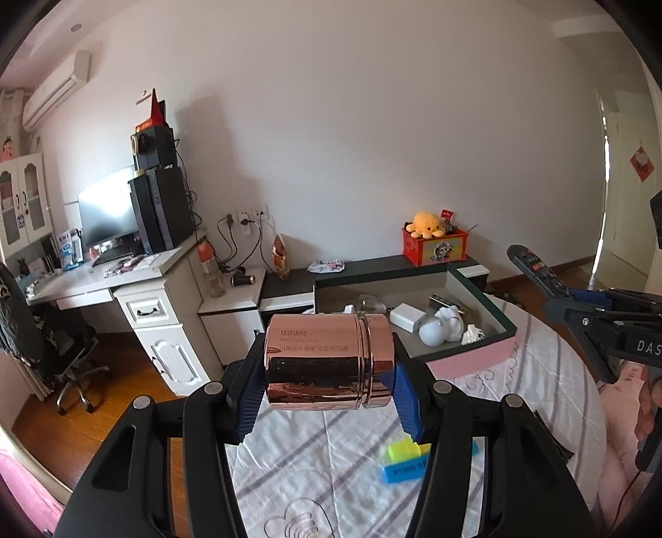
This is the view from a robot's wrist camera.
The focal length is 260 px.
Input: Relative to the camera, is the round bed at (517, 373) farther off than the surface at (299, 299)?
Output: No.
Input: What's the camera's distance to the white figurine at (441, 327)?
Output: Approximately 328 mm.
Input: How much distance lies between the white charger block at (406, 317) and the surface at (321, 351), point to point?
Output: Approximately 328 mm.
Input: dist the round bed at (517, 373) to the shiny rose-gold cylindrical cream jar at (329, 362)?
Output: Approximately 339 mm.
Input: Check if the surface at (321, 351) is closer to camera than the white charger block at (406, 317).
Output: Yes.
